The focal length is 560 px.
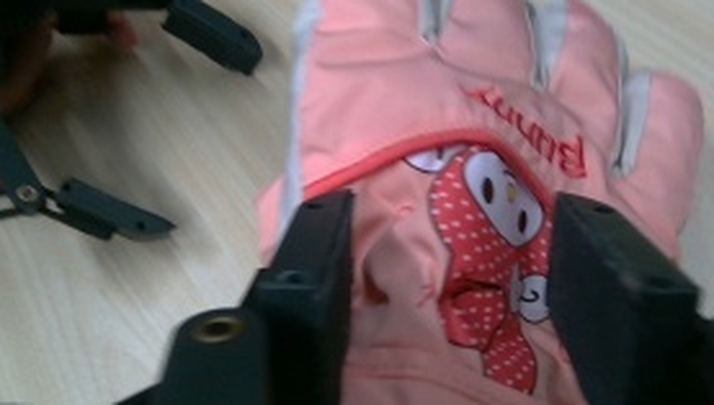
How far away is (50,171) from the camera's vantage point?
0.263 m

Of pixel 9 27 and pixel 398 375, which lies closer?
pixel 398 375

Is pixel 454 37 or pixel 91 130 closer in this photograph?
pixel 454 37

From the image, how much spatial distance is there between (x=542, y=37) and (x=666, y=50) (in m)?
0.100

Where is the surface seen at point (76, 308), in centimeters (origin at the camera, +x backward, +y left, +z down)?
(-22.9, 11.1, 4.2)

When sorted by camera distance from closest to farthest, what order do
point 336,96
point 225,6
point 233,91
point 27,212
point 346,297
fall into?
point 346,297, point 336,96, point 27,212, point 233,91, point 225,6

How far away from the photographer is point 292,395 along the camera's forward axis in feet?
0.234

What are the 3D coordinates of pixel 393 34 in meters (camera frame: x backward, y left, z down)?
(-0.127, -0.008, -0.038)

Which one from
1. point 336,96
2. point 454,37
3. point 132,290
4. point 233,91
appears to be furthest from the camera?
point 233,91

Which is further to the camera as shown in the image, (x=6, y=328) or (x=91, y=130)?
(x=91, y=130)

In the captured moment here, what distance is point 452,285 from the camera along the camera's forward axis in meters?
0.098

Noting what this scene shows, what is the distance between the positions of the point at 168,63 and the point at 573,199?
0.756 ft

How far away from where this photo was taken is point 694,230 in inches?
7.00

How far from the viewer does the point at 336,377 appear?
0.256 feet

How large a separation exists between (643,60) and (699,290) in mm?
173

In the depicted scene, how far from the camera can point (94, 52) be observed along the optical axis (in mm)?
287

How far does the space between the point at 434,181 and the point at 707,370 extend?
5.7 cm

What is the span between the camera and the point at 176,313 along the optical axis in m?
0.216

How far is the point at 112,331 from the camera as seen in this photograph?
0.220 metres

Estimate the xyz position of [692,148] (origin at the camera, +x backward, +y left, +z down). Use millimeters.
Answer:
(-140, -88, -14)

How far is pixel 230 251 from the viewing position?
0.221 m

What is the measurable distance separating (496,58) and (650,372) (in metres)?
0.084

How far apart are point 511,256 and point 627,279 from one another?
30mm
